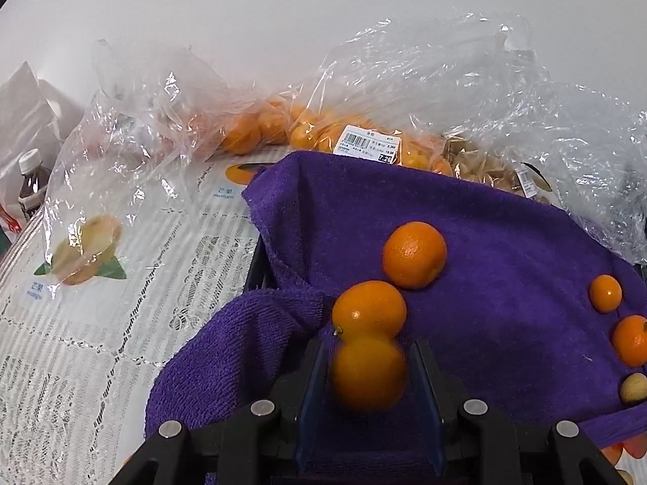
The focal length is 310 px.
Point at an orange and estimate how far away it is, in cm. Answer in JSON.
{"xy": [413, 258], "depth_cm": 16.9}
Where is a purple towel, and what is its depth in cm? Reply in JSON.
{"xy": [506, 318], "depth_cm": 19.3}
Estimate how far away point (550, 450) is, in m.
0.060
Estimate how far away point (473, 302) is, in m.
0.196
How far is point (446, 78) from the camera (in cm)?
29.6
